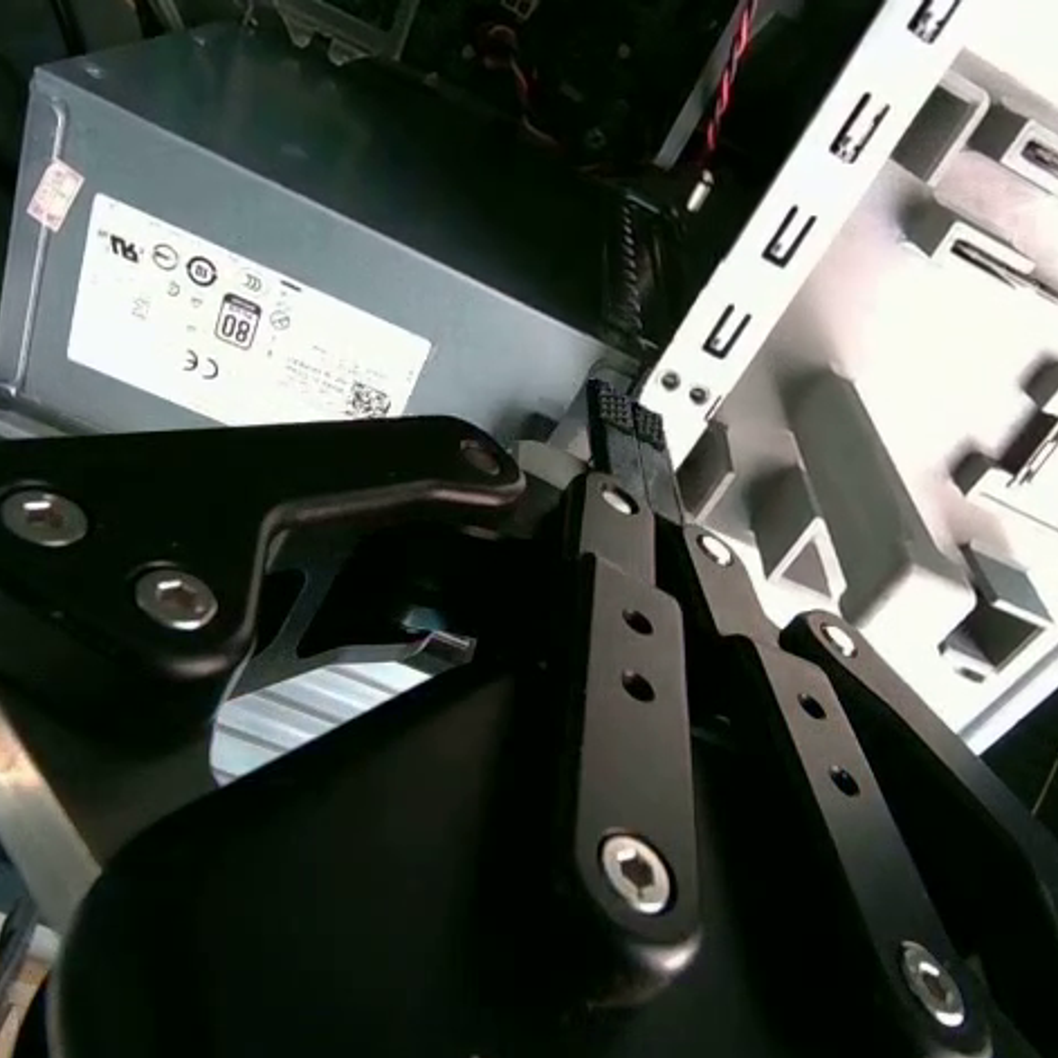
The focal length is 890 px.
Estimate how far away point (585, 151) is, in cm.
30.8
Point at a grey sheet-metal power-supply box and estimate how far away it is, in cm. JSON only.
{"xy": [263, 234], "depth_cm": 19.0}
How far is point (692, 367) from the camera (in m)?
0.187
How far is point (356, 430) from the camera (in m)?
0.109
